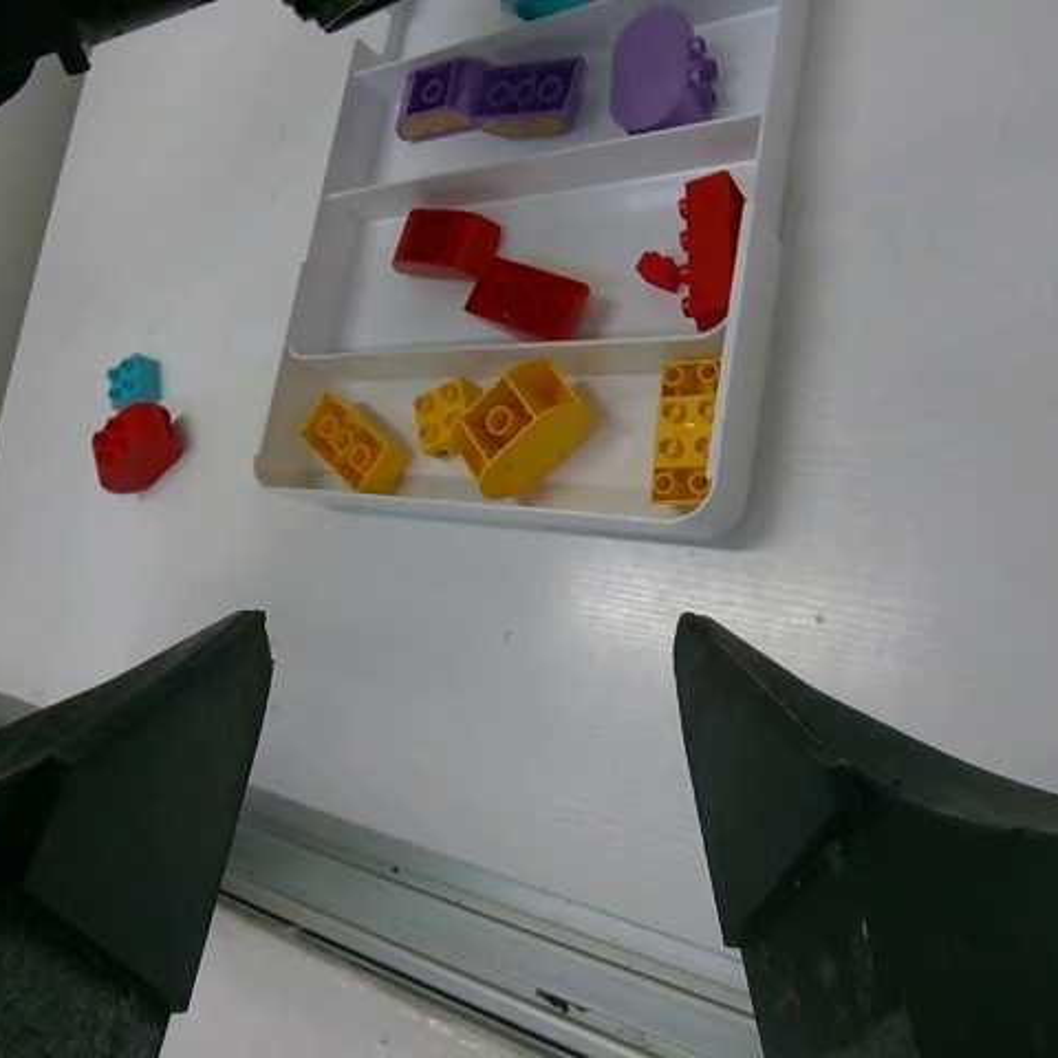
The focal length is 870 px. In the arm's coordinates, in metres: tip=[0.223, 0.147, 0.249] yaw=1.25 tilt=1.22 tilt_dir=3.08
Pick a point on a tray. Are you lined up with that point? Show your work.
Tray: at (583, 199)
Where the gripper would land, going straight down: (828, 705)
Offset right in the image ≈ -0.094 m
Offset up in the image ≈ 0.255 m
Image right, in the arm's axes = (cos(yaw), sin(yaw)) = (cos(1.25), sin(1.25)) = (0.315, 0.949)
Image up, in the arm's axes = (-sin(yaw), cos(yaw)) = (-0.949, 0.315)
Move = offset right × image right + offset up × image up = -0.094 × (0.315, 0.949) + 0.255 × (-0.949, 0.315) = (-0.272, -0.009) m
Goal = tip + move = (0.223, 0.147) + (-0.272, -0.009) = (-0.049, 0.138) m
Distance to move = √((-0.272)² + (-0.009)²) = 0.272 m
Lined up (within 0.02 m)? 0.272 ≥ 0.02, so no
